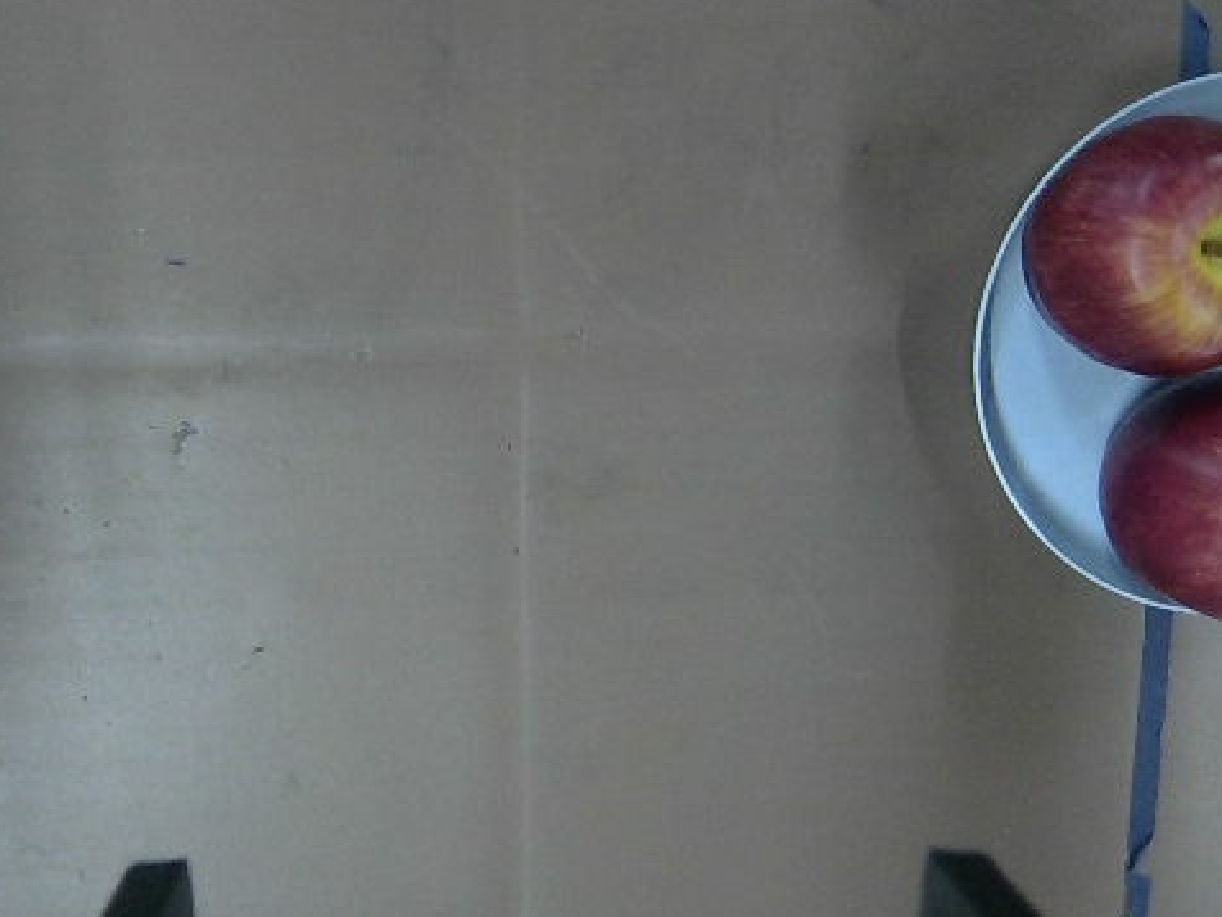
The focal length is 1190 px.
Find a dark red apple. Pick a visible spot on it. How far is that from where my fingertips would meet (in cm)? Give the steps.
Where the fingertips would meet: at (550, 887), depth ≈ 16.0 cm
Dark red apple: at (1151, 242), depth ≈ 34.1 cm
Forward = object depth - fingertip depth = 34.1 - 16.0 = 18.1 cm
Right of the fingertips ≈ 18.6 cm
Down from the fingertips ≈ -12.0 cm
Distance = √(forward² + right² + down²) = √(18.1² + 18.6² + (-12.0)²) = 28.6 cm
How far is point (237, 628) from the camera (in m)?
0.432
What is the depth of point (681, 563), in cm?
42.8
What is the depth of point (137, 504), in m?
0.425
